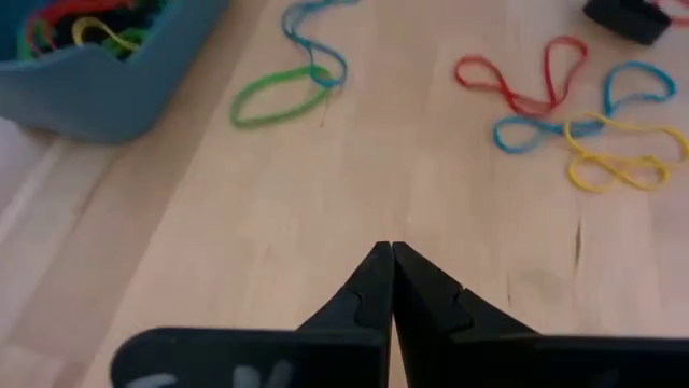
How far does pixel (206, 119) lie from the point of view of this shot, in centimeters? 23.3
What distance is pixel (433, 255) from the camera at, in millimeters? 193
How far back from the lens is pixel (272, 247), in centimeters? 19.6
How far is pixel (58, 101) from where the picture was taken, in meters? 0.175
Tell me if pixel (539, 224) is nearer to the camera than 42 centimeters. Yep
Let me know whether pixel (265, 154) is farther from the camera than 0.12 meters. Yep
